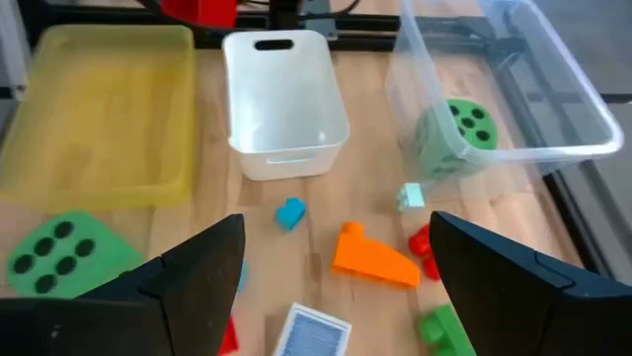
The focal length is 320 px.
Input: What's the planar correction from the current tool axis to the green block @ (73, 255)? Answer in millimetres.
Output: You'd move 224 mm left and 109 mm down.
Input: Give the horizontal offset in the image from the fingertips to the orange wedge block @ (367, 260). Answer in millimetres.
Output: 48 mm right, roughly.
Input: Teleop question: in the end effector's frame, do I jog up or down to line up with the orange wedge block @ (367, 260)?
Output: You'd move down.
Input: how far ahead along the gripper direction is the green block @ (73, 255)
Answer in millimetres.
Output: Estimated 143 mm.
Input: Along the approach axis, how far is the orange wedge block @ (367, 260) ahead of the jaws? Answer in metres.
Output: It's 0.203 m.
